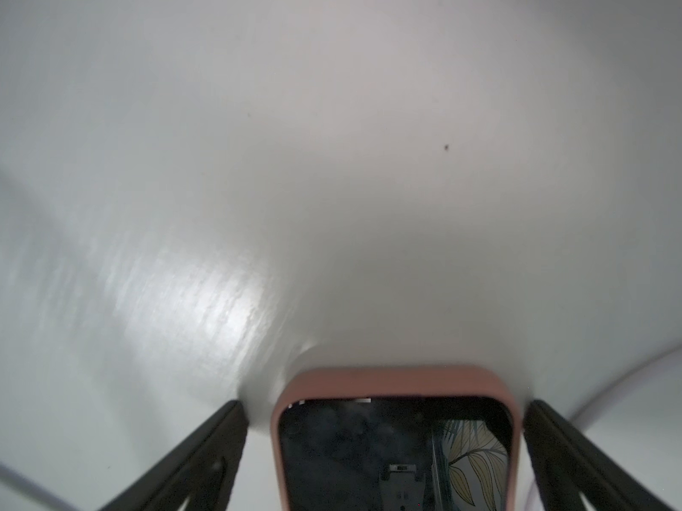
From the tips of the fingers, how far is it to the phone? Approximately 0.9 cm
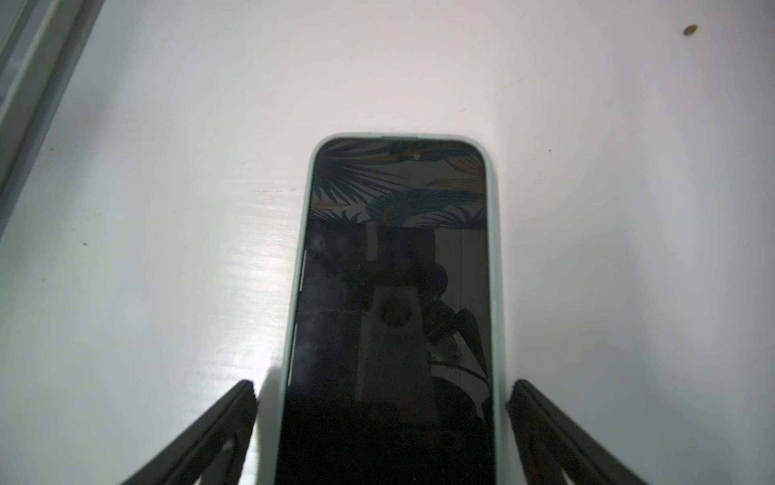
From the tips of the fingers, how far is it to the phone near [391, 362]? Approximately 1.1 cm
